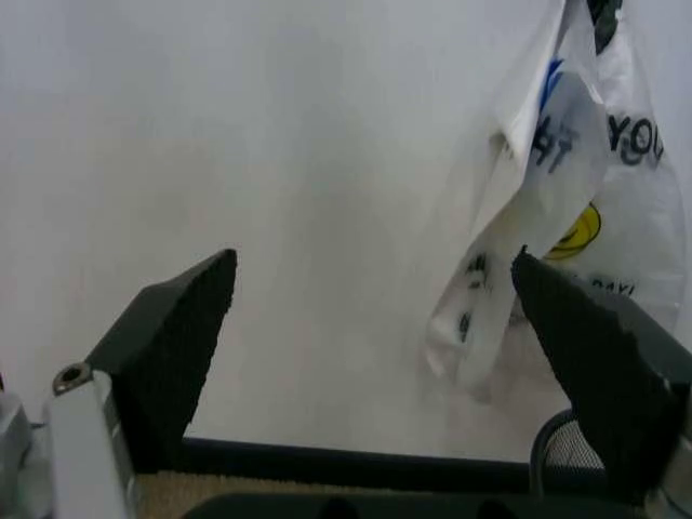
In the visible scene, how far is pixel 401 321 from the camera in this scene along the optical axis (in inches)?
19.84

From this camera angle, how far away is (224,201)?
1.519 feet

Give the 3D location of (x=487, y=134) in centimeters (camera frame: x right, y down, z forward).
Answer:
(18.2, -12.2, 44.4)

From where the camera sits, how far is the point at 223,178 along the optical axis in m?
0.456

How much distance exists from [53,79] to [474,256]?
0.551 metres

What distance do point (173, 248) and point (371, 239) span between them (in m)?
0.272

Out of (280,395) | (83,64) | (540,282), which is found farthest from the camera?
(280,395)

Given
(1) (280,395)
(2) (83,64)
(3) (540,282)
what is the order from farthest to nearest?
(1) (280,395) → (2) (83,64) → (3) (540,282)

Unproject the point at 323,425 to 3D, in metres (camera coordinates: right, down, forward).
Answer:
(-0.032, 0.191, 0.545)

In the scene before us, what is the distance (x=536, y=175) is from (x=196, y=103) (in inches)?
16.30

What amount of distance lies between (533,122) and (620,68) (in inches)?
5.34

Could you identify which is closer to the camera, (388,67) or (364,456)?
(388,67)

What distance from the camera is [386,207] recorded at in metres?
0.464

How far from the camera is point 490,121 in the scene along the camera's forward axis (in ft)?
1.448

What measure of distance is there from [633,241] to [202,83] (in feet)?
1.790

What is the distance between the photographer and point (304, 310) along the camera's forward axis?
0.499 metres

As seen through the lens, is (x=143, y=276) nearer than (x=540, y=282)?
No

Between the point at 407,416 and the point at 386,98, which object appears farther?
the point at 407,416

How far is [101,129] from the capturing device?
441 millimetres

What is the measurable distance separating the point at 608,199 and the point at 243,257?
46.1 centimetres

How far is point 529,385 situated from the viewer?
0.522 m

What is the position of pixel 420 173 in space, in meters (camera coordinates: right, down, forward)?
(0.098, -0.087, 0.454)

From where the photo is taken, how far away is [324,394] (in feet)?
1.744
